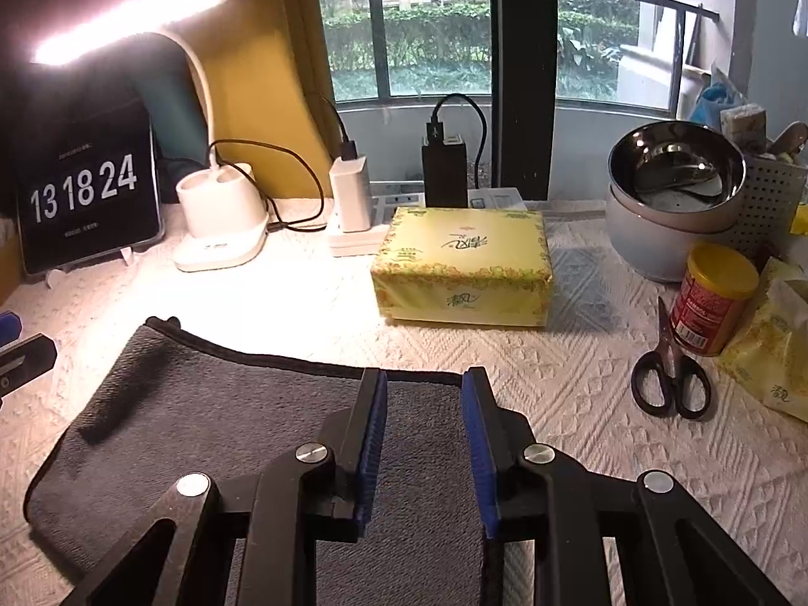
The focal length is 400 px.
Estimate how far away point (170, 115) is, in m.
0.364
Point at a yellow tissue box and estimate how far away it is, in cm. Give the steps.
Pixel: (445, 264)
Endpoints: (373, 261), (551, 270)
Span in pixels = √((551 - 373)² + (270 - 261)²) = 178 px
Physical span ≈ 11.9 cm
Depth = focal length · physical span / span in pixels = 400 · 11.9 / 178 = 26.7 cm
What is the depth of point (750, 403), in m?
0.190
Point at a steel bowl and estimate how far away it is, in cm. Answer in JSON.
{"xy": [677, 174], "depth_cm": 27.7}
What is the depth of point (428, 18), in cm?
161.6
